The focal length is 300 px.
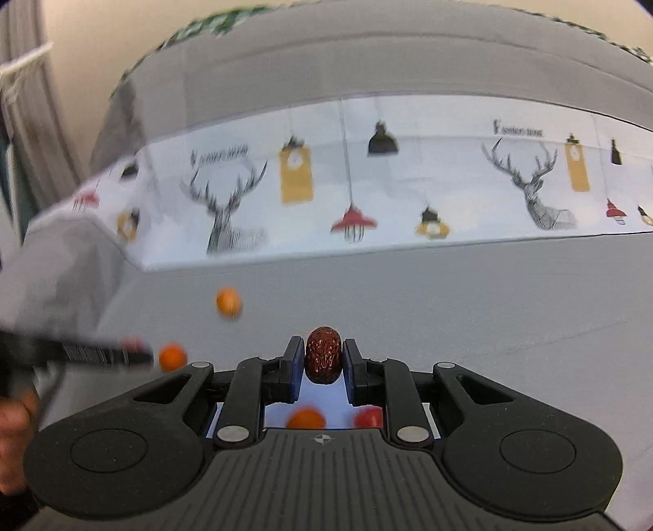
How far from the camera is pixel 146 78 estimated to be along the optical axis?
0.49 meters

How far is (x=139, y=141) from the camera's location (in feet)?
1.80

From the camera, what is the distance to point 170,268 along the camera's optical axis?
1.708 ft

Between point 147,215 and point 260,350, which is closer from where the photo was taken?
point 260,350

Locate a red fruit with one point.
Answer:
[368,417]

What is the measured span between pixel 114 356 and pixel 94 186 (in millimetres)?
529

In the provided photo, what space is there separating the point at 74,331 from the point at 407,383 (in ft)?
1.68

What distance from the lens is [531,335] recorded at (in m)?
0.30

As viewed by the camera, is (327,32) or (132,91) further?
(132,91)

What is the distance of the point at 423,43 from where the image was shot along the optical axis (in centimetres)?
44.0

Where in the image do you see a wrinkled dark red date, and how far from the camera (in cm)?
(323,355), 13.5 cm

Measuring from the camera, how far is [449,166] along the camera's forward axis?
507 millimetres

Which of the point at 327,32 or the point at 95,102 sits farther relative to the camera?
the point at 95,102

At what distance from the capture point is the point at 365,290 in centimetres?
41.4

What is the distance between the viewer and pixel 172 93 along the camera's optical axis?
19.83 inches

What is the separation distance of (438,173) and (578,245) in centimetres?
30.3

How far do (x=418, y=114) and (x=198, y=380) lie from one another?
0.57 metres

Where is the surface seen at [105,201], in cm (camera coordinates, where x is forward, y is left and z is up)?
(48.2, 43.6, 14.4)

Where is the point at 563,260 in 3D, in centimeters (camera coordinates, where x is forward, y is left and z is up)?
(38.8, -39.2, 2.1)
